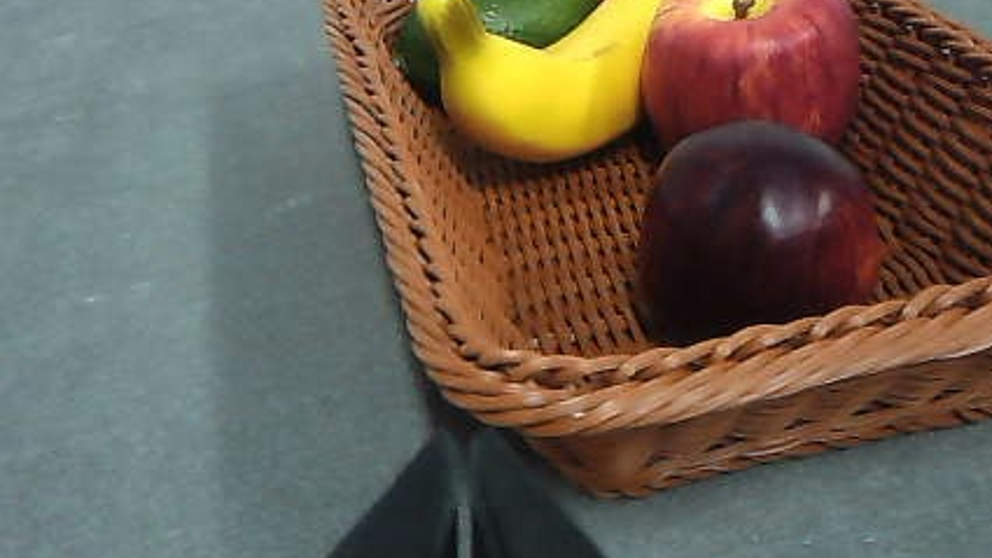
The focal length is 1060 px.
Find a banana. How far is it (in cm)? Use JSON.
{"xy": [559, 101], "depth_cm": 35.5}
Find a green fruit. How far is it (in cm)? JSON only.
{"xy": [533, 3], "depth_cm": 40.8}
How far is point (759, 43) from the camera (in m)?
0.32
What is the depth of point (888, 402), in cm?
25.6
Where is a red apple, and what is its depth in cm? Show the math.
Position in the image: (757, 31)
Edges: (646, 54), (858, 48)
Size in pixels = sqrt((858 - 646)^2 + (54 - 48)^2) = 212 px
True size ≈ 6.6 cm
Depth = focal length * true size / size in pixels = 1060 * 6.6 / 212 = 33.0 cm
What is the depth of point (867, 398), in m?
0.25
